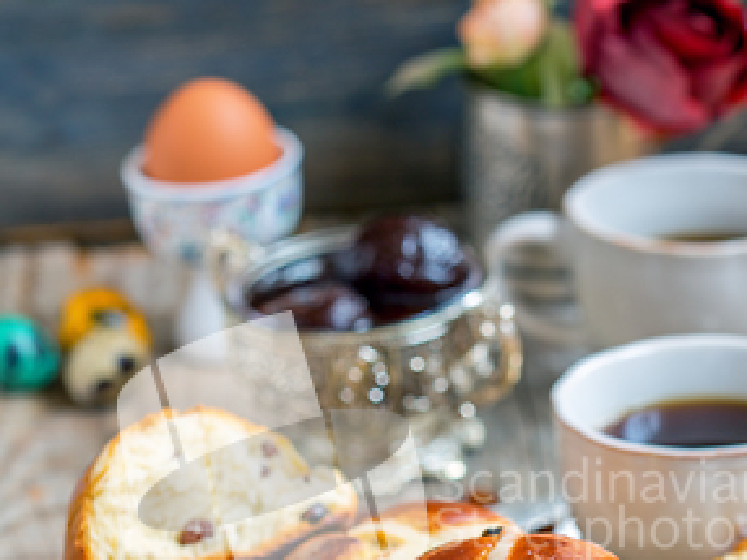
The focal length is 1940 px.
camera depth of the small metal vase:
69.8 cm
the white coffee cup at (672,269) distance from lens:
59.6 cm
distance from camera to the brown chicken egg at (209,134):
68.5 cm
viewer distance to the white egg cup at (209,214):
67.9 cm
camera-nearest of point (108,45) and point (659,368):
point (659,368)
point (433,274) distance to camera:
60.4 cm
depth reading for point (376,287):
60.4 cm
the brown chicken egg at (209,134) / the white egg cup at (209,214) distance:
3.0 cm
